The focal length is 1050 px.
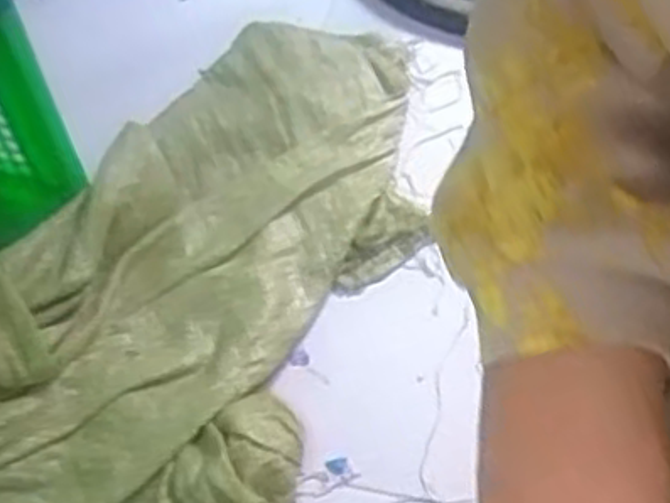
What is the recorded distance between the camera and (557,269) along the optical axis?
294 mm

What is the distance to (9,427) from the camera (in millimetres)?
857

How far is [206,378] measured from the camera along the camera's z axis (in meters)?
0.901

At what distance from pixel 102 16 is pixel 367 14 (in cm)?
30.5

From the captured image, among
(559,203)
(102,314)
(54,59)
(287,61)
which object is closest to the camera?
(559,203)

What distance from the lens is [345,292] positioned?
0.979m

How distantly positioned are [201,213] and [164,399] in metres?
0.211

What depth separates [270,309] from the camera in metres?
0.944

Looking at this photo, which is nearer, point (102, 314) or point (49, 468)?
point (49, 468)

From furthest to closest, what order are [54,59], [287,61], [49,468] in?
[54,59]
[287,61]
[49,468]

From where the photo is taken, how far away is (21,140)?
968mm

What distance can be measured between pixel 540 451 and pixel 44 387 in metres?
0.674

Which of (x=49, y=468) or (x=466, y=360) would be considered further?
(x=466, y=360)

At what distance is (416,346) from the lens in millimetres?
950

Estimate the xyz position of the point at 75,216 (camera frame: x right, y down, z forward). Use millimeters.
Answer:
(-241, -32, 972)

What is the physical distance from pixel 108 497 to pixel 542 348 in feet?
2.066

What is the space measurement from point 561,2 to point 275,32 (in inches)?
31.09

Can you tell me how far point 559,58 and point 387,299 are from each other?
66.7 cm

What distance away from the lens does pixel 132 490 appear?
84.9 centimetres

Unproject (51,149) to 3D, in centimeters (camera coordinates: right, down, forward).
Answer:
(-27.1, -9.7, 100.3)

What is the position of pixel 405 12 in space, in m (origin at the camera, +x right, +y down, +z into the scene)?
(0.078, -0.264, 1.174)

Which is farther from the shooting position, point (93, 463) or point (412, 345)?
point (412, 345)

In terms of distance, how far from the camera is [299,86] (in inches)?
42.53
